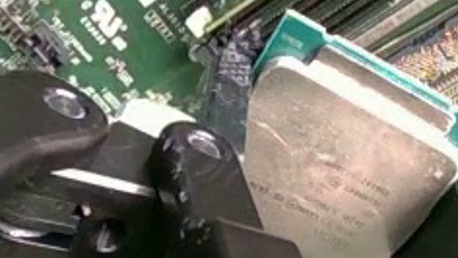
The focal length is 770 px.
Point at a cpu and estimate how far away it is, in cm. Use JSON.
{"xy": [348, 156], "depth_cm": 14.5}
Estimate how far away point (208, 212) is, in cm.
10.2
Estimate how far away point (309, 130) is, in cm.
14.5
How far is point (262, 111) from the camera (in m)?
0.143
